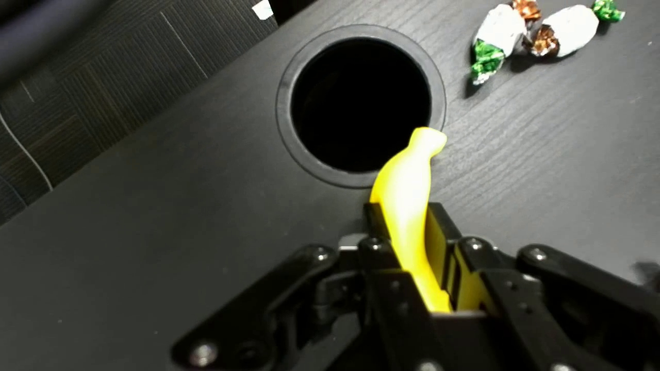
Compute the depth of the black wood-grain table seen at (207, 248) in camera coordinates. (in inches) Reply in plain English. Its depth is about 7.7 inches.
Compute the depth of the spot at pixel (561, 244) in camera coordinates. (in inches) Reply in plain English. Its depth is about 7.3 inches.
Compute the depth of the spot at pixel (236, 212) in camera coordinates. (in inches) Reply in plain English. Its depth is about 7.8 inches.
